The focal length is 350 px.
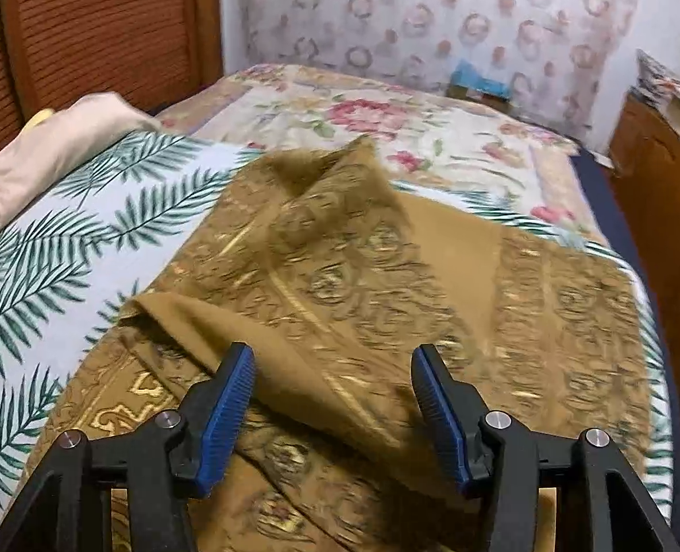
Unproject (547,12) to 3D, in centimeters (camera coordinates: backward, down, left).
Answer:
(-127.4, -139.2, -113.1)

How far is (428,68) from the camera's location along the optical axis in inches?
69.64

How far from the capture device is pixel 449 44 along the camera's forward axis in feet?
5.334

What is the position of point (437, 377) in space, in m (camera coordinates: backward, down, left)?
(-0.097, 0.029, -0.028)

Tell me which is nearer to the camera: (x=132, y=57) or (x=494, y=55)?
(x=132, y=57)

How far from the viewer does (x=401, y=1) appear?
152.0 centimetres

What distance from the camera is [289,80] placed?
4.616ft

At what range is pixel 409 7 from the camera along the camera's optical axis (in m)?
1.536

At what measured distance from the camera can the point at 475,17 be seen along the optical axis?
1.461m

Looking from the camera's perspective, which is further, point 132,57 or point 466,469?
point 132,57

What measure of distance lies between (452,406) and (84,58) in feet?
3.793

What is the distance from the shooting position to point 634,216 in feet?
4.196

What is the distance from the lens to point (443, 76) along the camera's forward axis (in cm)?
176.9

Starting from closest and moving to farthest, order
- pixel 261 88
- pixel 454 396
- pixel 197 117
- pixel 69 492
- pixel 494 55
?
1. pixel 69 492
2. pixel 454 396
3. pixel 197 117
4. pixel 261 88
5. pixel 494 55

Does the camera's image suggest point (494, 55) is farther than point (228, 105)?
Yes

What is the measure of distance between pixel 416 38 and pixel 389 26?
16.8 cm

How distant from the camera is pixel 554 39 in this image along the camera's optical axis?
1.361 meters

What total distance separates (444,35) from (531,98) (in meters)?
0.616

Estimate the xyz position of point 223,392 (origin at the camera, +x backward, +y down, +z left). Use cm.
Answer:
(-8.8, 3.1, 3.1)

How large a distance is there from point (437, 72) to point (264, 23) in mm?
1134

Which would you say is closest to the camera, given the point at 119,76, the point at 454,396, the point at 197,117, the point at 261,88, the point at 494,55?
the point at 454,396

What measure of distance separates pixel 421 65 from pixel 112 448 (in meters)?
2.179

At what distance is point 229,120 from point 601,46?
6.492 feet
